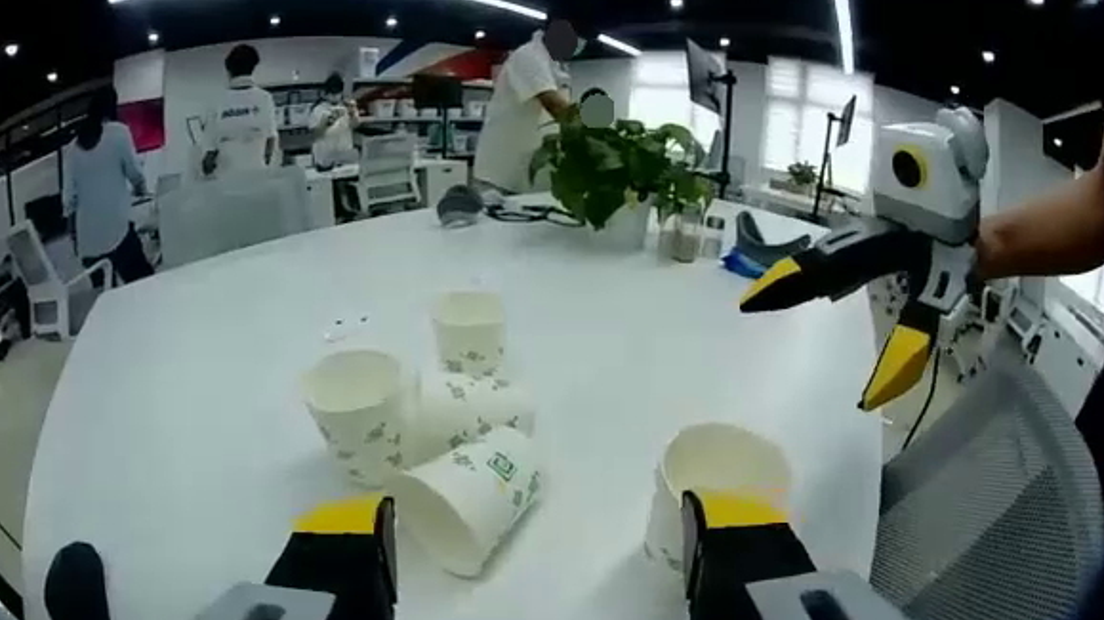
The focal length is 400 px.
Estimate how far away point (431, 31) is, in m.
4.852
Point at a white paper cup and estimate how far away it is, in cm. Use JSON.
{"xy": [470, 319], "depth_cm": 34.8}
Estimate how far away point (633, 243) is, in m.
0.865
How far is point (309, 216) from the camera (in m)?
0.967
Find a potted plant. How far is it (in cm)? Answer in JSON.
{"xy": [626, 166], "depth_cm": 73.6}
